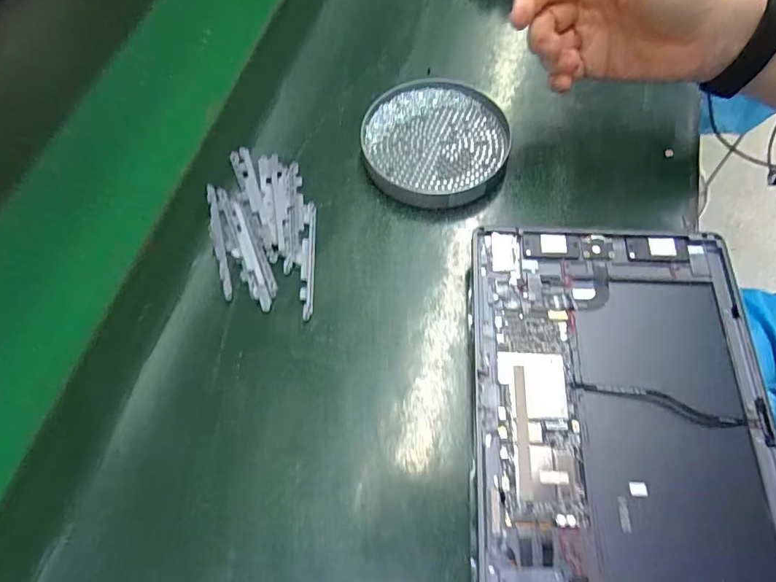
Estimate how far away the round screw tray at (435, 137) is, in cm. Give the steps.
Edge pixels: (359, 145), (510, 145)
Real size: about 12.0 cm
Size in the image = 510 - 359 = 151 px
Focal length: about 480 px
Distance from the camera = focal length * real size / size in the image = 480 * 12.0 / 151 = 38.1 cm
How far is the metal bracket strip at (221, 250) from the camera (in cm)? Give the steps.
Edge pixels: (208, 185), (229, 302)
Real size: about 8.5 cm
Size in the image = sqrt((229 - 208)^2 + (302 - 185)^2) = 119 px
Distance from the camera = focal length * real size / size in the image = 480 * 8.5 / 119 = 34.3 cm
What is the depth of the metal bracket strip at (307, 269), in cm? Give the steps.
Edge pixels: (308, 201), (306, 322)
Real size: about 8.6 cm
Size in the image = sqrt((308 - 306)^2 + (322 - 201)^2) = 121 px
Distance from the camera = focal length * real size / size in the image = 480 * 8.6 / 121 = 34.1 cm
